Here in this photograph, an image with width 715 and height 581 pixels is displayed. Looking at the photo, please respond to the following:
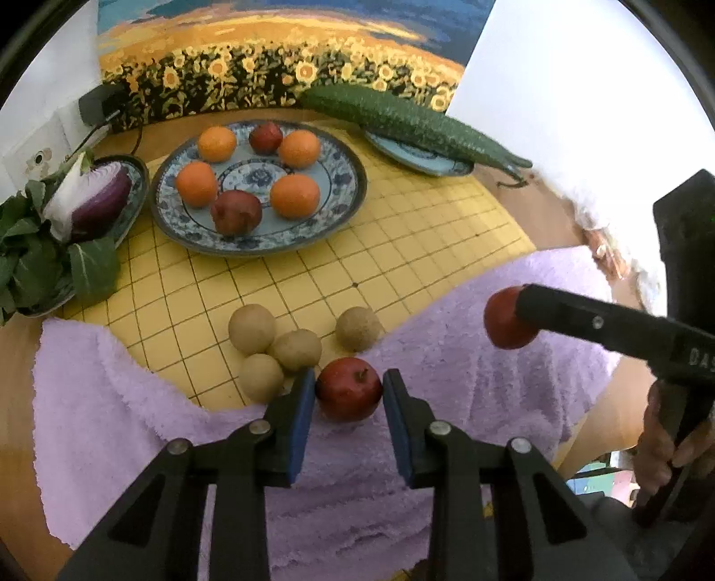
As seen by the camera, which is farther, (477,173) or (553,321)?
(477,173)

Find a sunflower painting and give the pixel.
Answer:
[277,67]

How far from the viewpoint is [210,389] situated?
13.3 centimetres

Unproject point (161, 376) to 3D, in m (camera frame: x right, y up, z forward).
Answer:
(-0.107, -0.042, 0.128)

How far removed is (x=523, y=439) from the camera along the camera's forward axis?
0.07 meters

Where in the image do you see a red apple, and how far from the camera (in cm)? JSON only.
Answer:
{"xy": [350, 388], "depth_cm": 11.3}

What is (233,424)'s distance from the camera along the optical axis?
0.12 metres

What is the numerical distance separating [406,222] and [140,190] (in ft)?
0.76

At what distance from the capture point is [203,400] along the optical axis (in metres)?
0.13

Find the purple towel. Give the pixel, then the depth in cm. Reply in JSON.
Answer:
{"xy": [447, 358], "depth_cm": 16.1}

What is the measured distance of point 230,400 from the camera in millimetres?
134

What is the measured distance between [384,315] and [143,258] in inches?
6.99

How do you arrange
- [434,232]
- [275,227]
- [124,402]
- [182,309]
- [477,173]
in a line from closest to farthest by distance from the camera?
1. [124,402]
2. [182,309]
3. [275,227]
4. [434,232]
5. [477,173]

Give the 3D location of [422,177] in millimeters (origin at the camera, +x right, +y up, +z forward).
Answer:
(83, 136, 262)

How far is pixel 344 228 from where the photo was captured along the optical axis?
20.3 cm

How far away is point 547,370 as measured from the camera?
6.48 inches

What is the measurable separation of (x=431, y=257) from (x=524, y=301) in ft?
0.37

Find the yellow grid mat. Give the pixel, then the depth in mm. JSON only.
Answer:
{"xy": [402, 250], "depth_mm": 205}

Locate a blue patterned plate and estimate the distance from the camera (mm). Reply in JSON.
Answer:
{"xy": [353, 188], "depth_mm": 206}

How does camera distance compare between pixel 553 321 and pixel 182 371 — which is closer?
pixel 553 321

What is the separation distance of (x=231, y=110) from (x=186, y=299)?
285 millimetres

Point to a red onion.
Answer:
[96, 195]

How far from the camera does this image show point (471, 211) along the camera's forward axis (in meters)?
0.25
